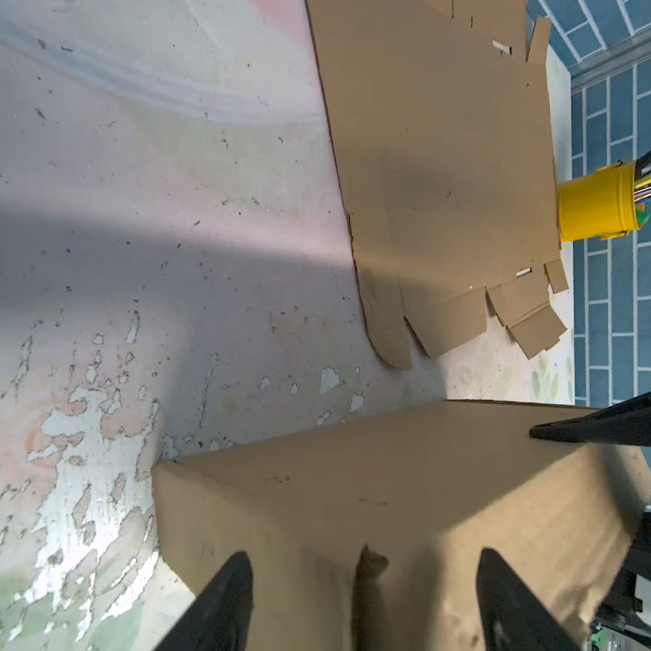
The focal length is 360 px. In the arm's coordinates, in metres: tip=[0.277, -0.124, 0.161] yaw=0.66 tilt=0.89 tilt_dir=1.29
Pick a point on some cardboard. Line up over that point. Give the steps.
Cardboard: at (431, 75)
Going straight down, the gripper lands at: (357, 567)
Offset right in the image ≈ 0.250 m
Offset up in the image ≈ 0.320 m
Image right, in the arm's axes = (cos(yaw), sin(yaw)) = (cos(0.66), sin(0.66)) = (0.790, 0.613)
Image up, in the arm's axes = (-sin(yaw), cos(yaw)) = (-0.613, 0.790)
Move = offset right × image right + offset up × image up = 0.250 × (0.790, 0.613) + 0.320 × (-0.613, 0.790) = (0.001, 0.406) m
New position = tip + move = (0.277, -0.124) + (0.001, 0.406) = (0.278, 0.282) m
Length of the move = √(0.001² + 0.406²) = 0.406 m
Lined up to begin with (within 0.02 m)? 0.406 ≥ 0.02, so no
